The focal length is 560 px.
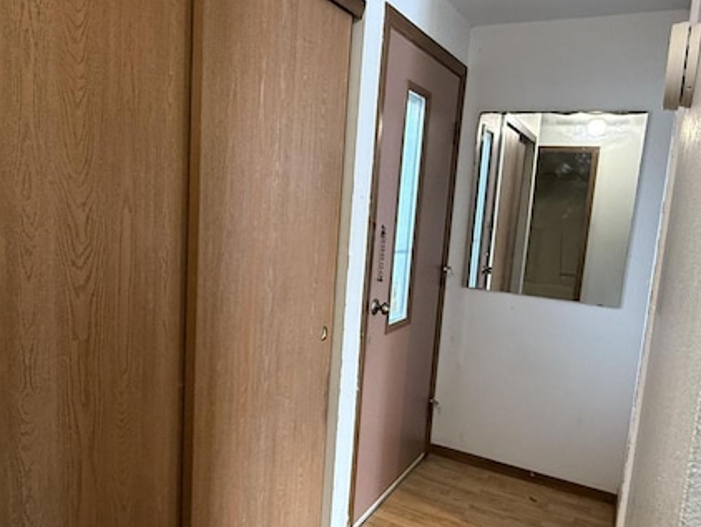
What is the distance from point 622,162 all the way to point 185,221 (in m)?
2.01

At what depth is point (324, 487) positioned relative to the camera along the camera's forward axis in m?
2.05

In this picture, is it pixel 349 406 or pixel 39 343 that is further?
pixel 349 406

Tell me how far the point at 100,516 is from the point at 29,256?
593 millimetres

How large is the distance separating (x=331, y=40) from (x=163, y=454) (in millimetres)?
1276

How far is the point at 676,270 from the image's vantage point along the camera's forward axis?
2.82 ft

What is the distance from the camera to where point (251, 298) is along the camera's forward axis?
1523 millimetres

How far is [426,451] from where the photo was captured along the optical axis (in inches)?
119

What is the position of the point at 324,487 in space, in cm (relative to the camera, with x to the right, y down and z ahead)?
(-10, 83, 205)

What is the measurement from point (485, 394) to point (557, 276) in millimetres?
706

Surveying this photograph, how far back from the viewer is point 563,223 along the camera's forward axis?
104 inches

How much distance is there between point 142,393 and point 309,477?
905mm

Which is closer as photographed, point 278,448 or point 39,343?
point 39,343

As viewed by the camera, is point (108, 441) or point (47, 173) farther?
point (108, 441)

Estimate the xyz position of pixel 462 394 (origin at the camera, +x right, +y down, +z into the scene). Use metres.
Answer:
(0.58, 0.69, 2.96)

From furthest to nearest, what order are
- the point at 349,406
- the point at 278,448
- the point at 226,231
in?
the point at 349,406 > the point at 278,448 > the point at 226,231

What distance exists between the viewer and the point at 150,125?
1.18 m

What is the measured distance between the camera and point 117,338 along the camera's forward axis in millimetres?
1149

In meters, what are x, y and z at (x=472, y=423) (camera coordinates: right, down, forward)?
(0.63, 0.84, 2.95)

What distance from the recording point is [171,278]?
4.20ft

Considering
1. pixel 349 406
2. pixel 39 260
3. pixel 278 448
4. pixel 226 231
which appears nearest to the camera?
pixel 39 260

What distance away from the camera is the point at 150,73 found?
117 cm

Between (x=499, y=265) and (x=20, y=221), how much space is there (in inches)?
89.3
